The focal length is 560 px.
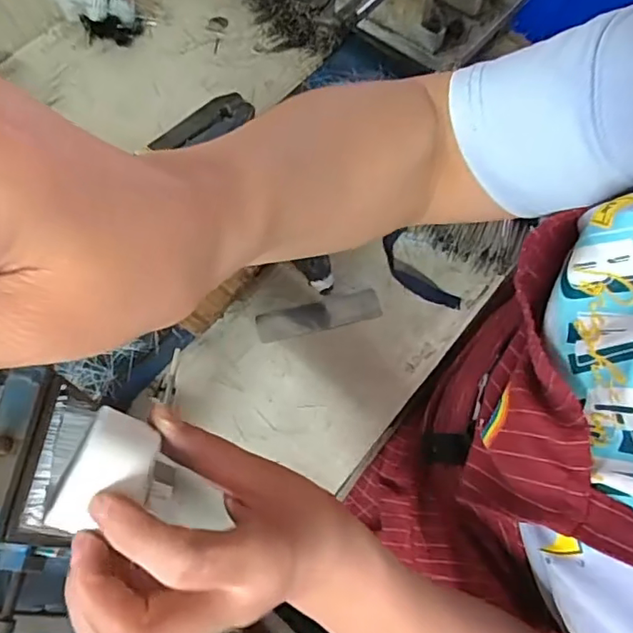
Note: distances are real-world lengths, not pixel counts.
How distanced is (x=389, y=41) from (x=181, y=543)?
0.526 meters

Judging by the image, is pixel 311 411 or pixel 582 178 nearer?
pixel 582 178

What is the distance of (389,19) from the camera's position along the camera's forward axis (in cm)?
55.0

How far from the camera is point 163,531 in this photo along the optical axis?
0.205 m

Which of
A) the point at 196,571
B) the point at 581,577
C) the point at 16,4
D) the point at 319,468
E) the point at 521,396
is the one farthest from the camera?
the point at 16,4

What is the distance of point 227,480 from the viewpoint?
0.253 m

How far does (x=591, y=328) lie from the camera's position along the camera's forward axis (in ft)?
0.949

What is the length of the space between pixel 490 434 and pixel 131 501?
0.214 m

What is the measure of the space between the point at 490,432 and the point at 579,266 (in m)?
0.112

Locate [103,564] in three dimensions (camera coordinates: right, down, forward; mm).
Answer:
(-80, 94, 213)

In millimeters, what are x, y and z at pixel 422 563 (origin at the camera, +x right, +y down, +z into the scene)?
(87, 203, 464)

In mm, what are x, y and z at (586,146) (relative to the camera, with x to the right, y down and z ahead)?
(126, -79, 263)

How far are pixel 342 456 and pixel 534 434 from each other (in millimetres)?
201

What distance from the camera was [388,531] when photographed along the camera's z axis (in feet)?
1.638

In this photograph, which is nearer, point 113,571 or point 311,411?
point 113,571

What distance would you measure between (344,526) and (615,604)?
0.412 ft

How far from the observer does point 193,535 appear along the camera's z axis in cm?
20.7

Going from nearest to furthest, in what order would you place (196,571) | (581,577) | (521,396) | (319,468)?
(196,571), (581,577), (521,396), (319,468)

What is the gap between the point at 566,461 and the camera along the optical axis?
275 mm

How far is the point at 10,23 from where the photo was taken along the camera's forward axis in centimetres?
63.2

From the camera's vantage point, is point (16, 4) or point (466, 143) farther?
point (16, 4)

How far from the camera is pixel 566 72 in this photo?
25.9 centimetres

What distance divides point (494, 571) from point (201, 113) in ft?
1.387
